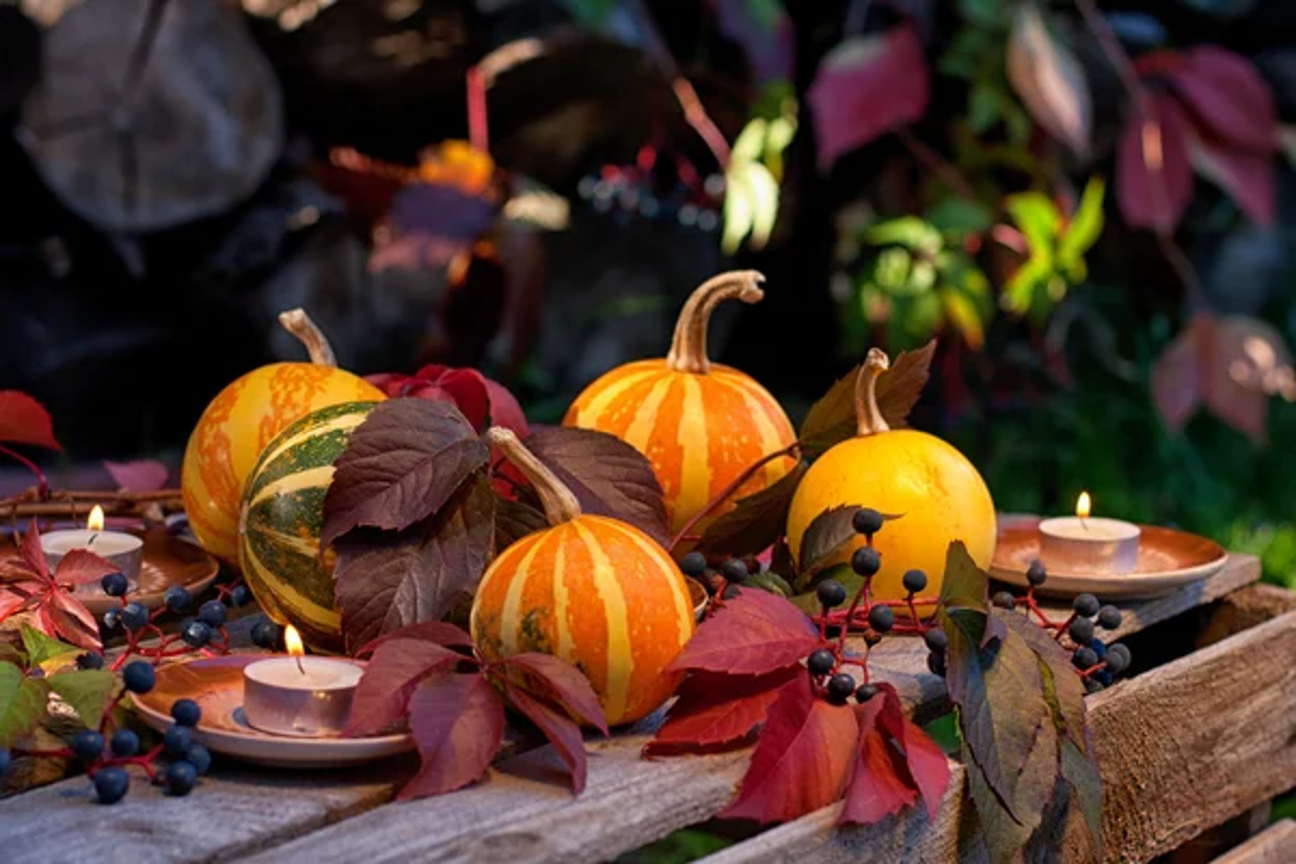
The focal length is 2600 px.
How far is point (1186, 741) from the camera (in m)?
1.032
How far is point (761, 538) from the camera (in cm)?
104.0
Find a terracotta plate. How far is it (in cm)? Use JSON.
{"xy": [234, 726], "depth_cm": 84.4}
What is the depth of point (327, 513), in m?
0.910
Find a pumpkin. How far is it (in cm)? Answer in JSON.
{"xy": [586, 599], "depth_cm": 87.1}
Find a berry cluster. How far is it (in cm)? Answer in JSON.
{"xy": [147, 629], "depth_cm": 99.2}
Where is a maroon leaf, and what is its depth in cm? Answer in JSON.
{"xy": [413, 567], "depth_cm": 91.7}
